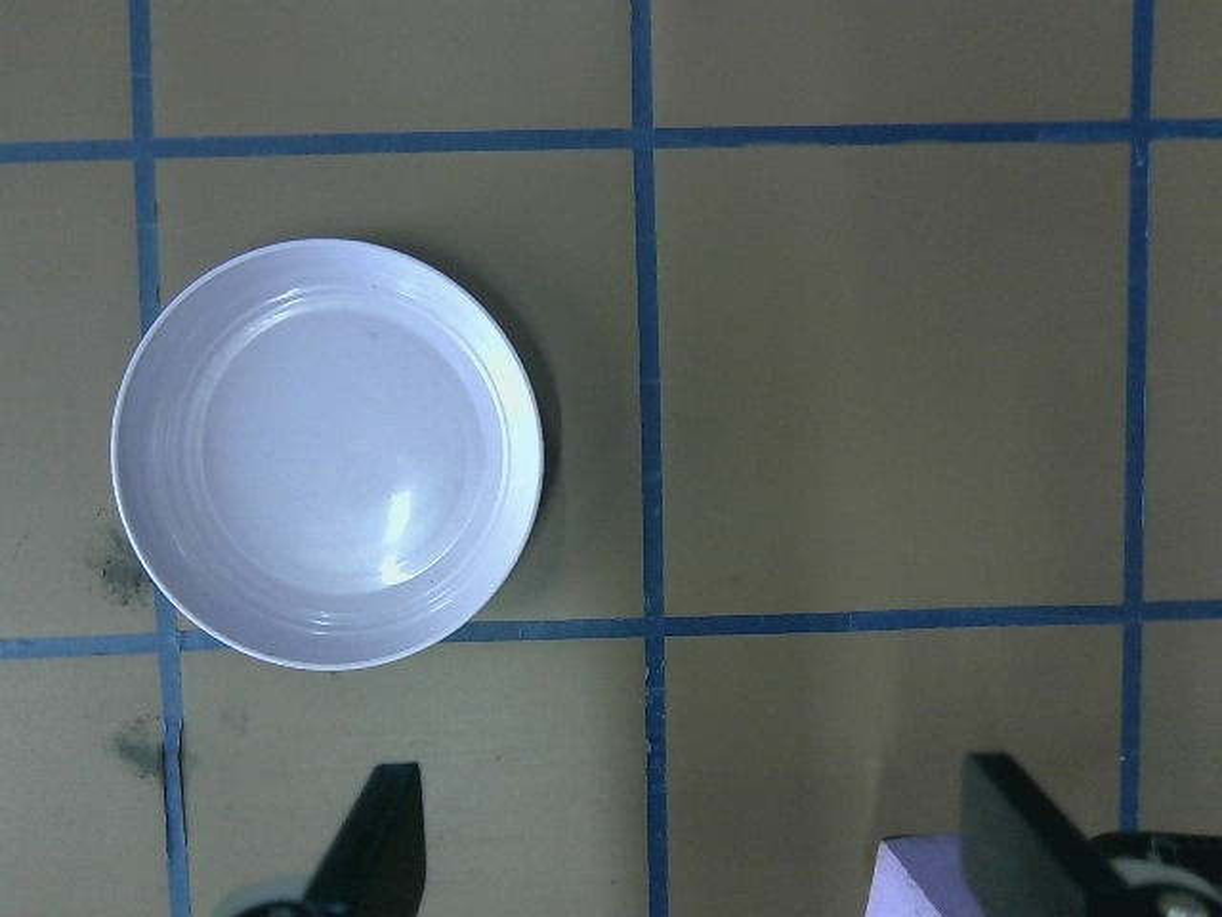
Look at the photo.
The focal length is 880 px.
The lavender plate is roughly 8 inches across.
The range from the camera to the brown tabletop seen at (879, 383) is 17 inches.
